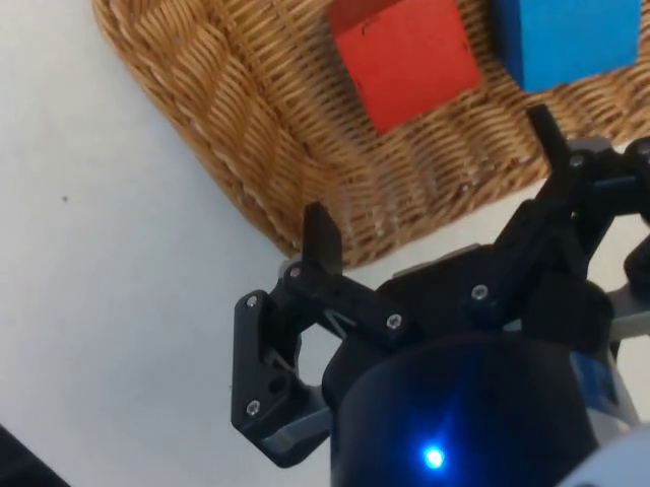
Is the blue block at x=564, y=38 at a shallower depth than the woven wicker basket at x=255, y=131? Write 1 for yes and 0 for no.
1
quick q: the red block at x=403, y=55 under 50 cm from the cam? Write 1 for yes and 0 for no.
1
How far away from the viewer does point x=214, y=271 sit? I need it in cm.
40.4
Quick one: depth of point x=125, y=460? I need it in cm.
51.1
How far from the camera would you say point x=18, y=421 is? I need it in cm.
48.0
